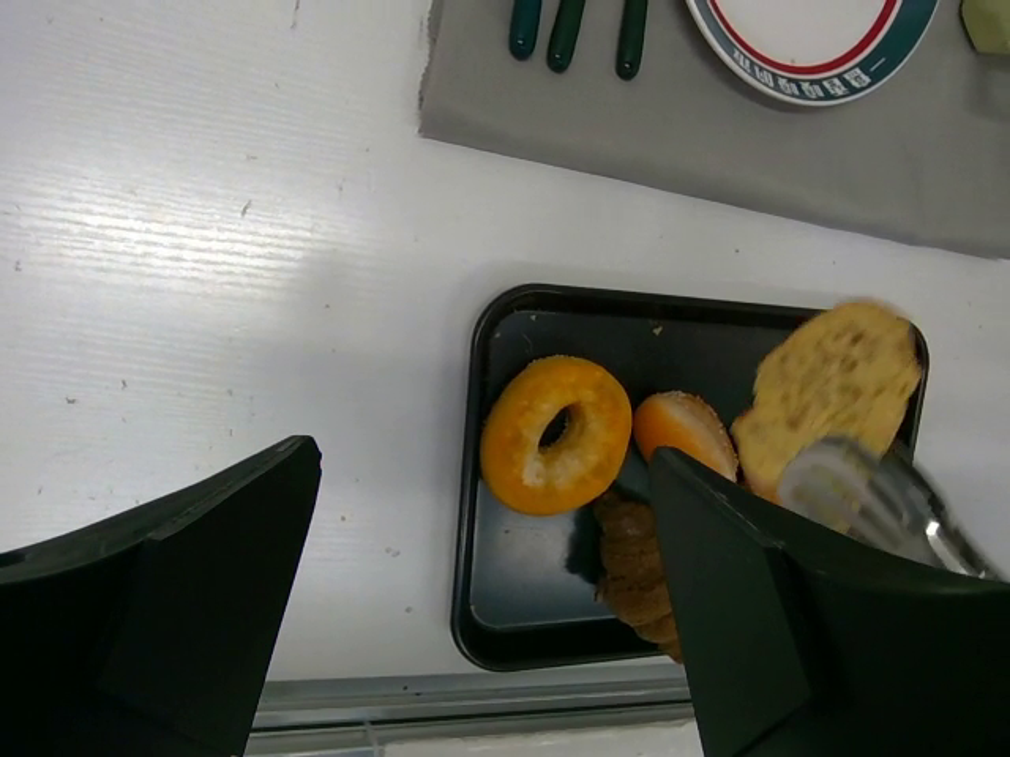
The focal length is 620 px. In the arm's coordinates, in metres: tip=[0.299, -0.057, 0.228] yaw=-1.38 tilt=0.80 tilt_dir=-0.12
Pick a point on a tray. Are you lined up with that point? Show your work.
Tray: at (527, 611)
Where the gripper would land if lowered vertically: (380, 366)
Gap right in the image ≈ 0.093 m
Gap up in the image ≈ -0.164 m
Image right, in the arm's axes = (cos(yaw), sin(yaw)) = (cos(-1.38), sin(-1.38)) = (0.190, -0.982)
Image up, in the arm's axes = (-sin(yaw), cos(yaw)) = (0.982, 0.190)
Move = gap right × image right + gap up × image up = 0.093 × (0.190, -0.982) + (-0.164) × (0.982, 0.190) = (-0.143, -0.122) m
Goal = tip + move = (0.299, -0.057) + (-0.143, -0.122) = (0.156, -0.179) m
Distance to move = √((-0.143)² + (-0.122)²) = 0.188 m
Lined up (within 0.02 m)? 0.188 ≥ 0.02, so no
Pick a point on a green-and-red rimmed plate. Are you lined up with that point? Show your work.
Green-and-red rimmed plate: at (800, 51)
Where the gripper would land if lowered vertically: (380, 366)
Gap right in the image ≈ 0.259 m
Gap up in the image ≈ 0.196 m
Image right, in the arm's axes = (cos(yaw), sin(yaw)) = (cos(-1.38), sin(-1.38)) = (0.190, -0.982)
Image up, in the arm's axes = (-sin(yaw), cos(yaw)) = (0.982, 0.190)
Move = gap right × image right + gap up × image up = 0.259 × (0.190, -0.982) + 0.196 × (0.982, 0.190) = (0.242, -0.217) m
Goal = tip + move = (0.299, -0.057) + (0.242, -0.217) = (0.541, -0.274) m
Distance to move = √(0.242² + (-0.217)²) = 0.325 m
Lined up (within 0.02 m)? 0.325 ≥ 0.02, so no
